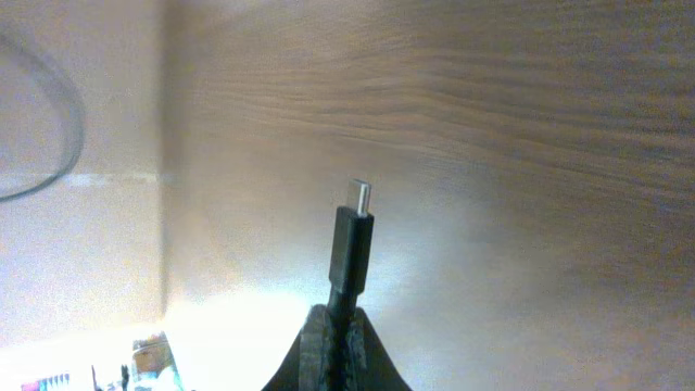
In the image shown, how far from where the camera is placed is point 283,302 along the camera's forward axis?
0.295 meters

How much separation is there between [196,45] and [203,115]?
0.374 feet

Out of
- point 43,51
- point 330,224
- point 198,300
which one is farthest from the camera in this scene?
point 43,51

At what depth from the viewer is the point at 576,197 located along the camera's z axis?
0.372 feet

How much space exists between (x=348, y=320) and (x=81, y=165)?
868 millimetres

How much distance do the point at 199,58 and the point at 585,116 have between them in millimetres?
506

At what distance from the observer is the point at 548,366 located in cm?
12.2

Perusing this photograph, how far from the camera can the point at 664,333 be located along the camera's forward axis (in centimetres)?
9.7

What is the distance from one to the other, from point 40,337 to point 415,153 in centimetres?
97.1

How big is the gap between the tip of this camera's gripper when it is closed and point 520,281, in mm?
74

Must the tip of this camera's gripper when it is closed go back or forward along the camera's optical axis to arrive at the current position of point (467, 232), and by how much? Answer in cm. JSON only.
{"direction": "forward", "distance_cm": 5.3}

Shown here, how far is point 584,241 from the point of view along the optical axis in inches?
4.40

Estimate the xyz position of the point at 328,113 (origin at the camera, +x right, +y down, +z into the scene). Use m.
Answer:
(-0.010, -0.053, 0.230)

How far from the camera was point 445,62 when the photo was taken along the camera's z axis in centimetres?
15.3

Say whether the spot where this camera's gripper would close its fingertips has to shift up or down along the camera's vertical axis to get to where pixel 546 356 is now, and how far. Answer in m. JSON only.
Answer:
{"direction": "down", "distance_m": 0.022}

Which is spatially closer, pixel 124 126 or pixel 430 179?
pixel 430 179

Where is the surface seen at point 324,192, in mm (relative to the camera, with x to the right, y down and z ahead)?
(-14, -1, 237)

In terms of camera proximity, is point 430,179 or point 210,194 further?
point 210,194

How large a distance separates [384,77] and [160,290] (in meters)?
0.900

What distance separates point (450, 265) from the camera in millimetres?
156

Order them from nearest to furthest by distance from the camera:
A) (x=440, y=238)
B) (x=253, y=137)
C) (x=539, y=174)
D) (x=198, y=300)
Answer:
1. (x=539, y=174)
2. (x=440, y=238)
3. (x=253, y=137)
4. (x=198, y=300)

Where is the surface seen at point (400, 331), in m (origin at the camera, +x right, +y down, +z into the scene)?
(0.029, 0.071, 0.182)

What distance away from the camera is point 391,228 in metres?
0.185

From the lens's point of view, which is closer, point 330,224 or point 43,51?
point 330,224

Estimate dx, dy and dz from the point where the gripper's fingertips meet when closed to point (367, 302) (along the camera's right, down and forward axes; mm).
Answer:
(14, 28, 109)

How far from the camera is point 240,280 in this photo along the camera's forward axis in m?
0.384
